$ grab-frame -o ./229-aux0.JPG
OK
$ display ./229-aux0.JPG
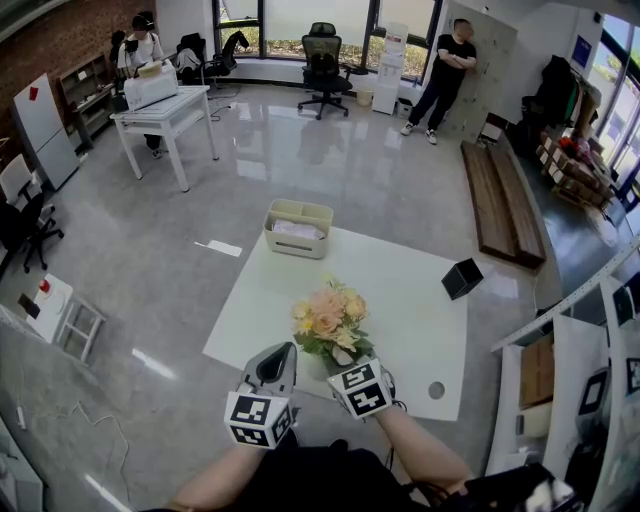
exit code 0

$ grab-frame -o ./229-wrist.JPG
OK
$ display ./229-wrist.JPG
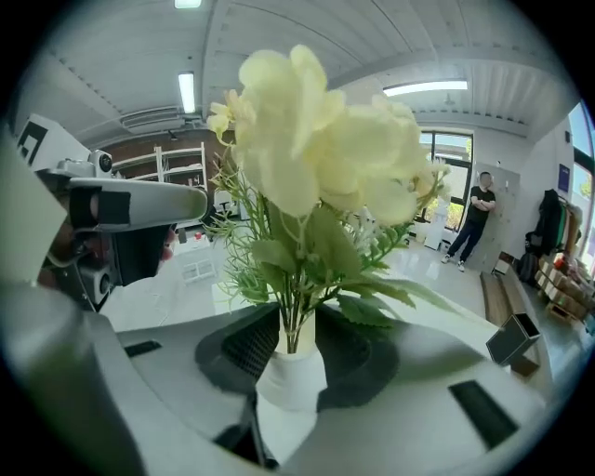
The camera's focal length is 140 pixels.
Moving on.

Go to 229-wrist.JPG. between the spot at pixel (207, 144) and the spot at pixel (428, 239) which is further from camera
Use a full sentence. Depth comparison of the spot at pixel (207, 144) and the spot at pixel (428, 239): the farther is the spot at pixel (207, 144).
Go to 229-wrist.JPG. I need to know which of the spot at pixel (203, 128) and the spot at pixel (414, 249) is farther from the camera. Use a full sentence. Comparing the spot at pixel (203, 128) with the spot at pixel (414, 249), the object at greater depth is the spot at pixel (203, 128).
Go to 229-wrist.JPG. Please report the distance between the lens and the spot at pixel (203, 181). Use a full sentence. The photo places the spot at pixel (203, 181) at a depth of 9.3 feet.
